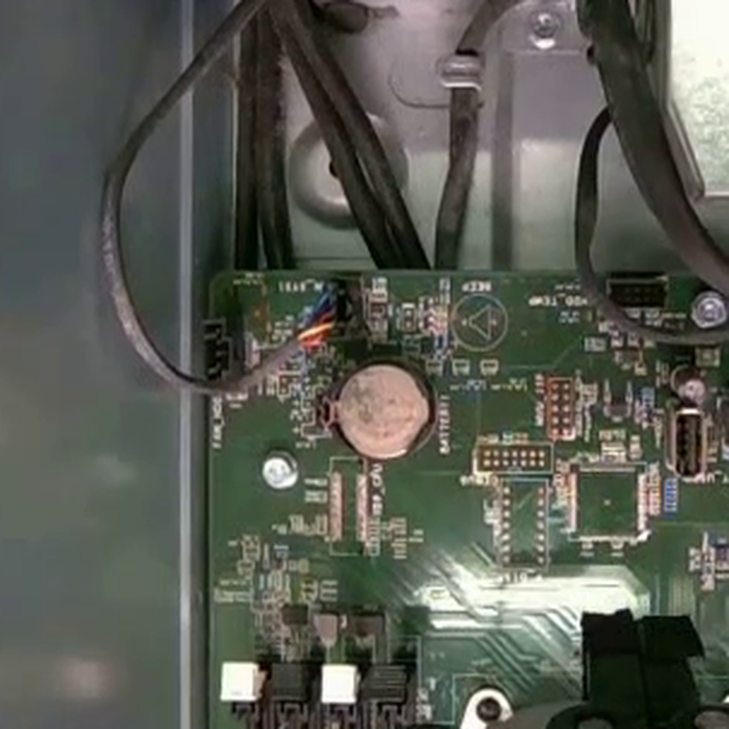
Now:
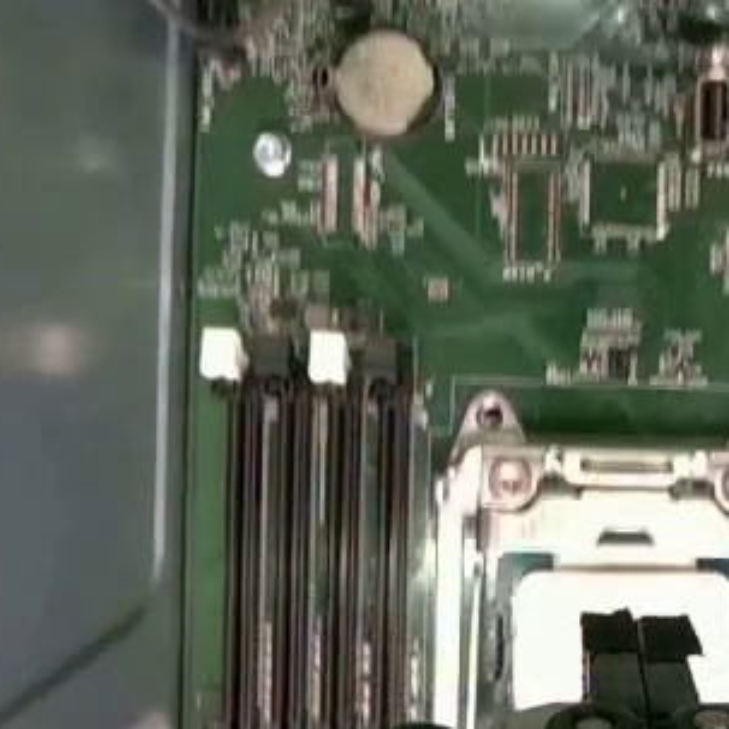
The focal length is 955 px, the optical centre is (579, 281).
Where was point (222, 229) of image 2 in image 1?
[235, 541]
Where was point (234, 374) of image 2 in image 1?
[252, 696]
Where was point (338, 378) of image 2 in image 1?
[348, 699]
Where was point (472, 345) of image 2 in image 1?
[471, 643]
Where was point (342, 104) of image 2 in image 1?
[344, 432]
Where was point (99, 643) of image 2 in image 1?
out of view
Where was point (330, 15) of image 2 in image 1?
[330, 340]
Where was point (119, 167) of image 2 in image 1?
[140, 523]
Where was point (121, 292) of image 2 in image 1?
[146, 634]
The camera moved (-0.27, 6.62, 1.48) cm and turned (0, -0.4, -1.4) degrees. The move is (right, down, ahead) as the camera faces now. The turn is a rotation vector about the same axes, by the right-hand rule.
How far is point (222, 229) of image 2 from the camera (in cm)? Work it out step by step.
Same point in image 1: (235, 541)
Lens distortion: small
With the camera's turn undone = (235, 541) rotated by (0, 0.4, 1.4) degrees = (236, 532)
Disparity in y = 532 − 229 = 303 px
Pixels from centre = 532 − 281 = 251 px
Depth = (focal length × move down − pixels from centre × move ahead) / disparity = (955 × 6.62 − 251 × 1.48) / 303 = (6322.1 − 371.48) / 303 = 5950.62 / 303 = 19.6 cm
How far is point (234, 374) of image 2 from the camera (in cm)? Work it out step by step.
Same point in image 1: (252, 696)
Lens distortion: small
With the camera's turn undone = (252, 696) rotated by (0, 0.4, 1.4) degrees = (249, 687)
Disparity in y = 687 − 374 = 313 px
Pixels from centre = 687 − 281 = 406 px
Depth = (focal length × move down − pixels from centre × move ahead) / disparity = (955 × 6.62 − 406 × 1.48) / 313 = (6322.1 − 600.88) / 313 = 5721.22 / 313 = 18.3 cm
